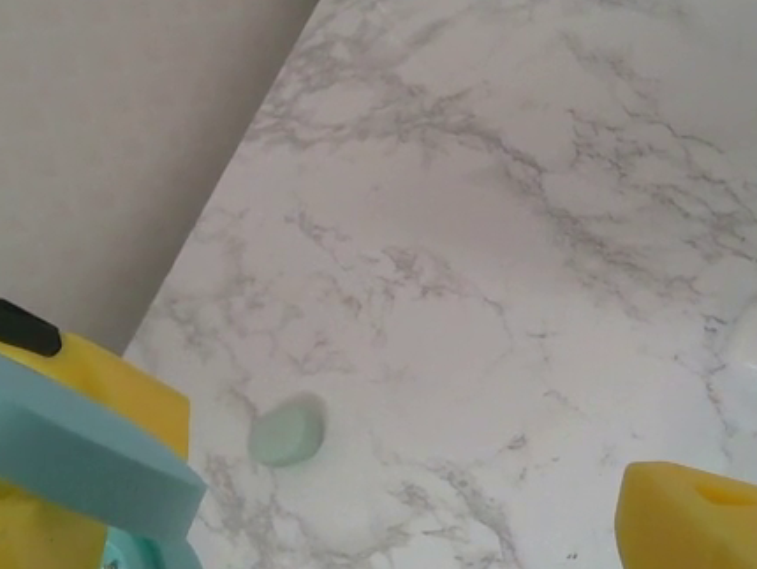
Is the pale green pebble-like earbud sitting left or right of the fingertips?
left
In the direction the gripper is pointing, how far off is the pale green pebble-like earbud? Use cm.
approximately 33.0 cm
